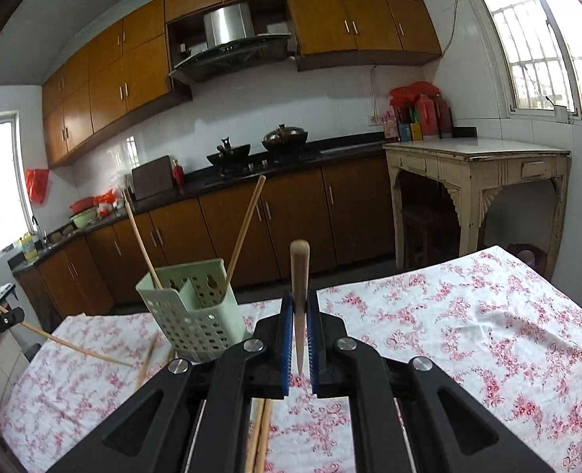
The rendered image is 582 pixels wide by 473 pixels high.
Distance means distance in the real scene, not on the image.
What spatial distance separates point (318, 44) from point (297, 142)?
0.71 meters

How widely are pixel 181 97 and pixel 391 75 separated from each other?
1700 millimetres

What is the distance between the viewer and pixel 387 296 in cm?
38.7

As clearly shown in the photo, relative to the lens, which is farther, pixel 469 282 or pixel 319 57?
pixel 319 57

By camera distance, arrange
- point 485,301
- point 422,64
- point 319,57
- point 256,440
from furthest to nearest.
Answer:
point 422,64
point 319,57
point 485,301
point 256,440

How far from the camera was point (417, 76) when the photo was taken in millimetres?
1572

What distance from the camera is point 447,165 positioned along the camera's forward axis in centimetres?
67.8

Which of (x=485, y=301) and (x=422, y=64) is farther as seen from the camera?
(x=422, y=64)

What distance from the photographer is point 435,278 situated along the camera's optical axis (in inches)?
15.43

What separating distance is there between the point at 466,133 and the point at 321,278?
1.50 metres

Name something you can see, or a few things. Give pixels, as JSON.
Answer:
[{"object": "windows", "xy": [545, 50]}]

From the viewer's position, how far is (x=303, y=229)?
57.79 inches

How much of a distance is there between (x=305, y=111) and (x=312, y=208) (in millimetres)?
857

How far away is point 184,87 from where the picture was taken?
1470mm

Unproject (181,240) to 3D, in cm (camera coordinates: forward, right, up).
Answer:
(146.6, -71.2, -2.4)

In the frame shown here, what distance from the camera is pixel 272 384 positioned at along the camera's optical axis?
65mm

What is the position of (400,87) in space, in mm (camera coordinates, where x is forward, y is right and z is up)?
(1618, 905, 1257)

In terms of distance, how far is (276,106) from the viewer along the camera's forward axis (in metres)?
1.69
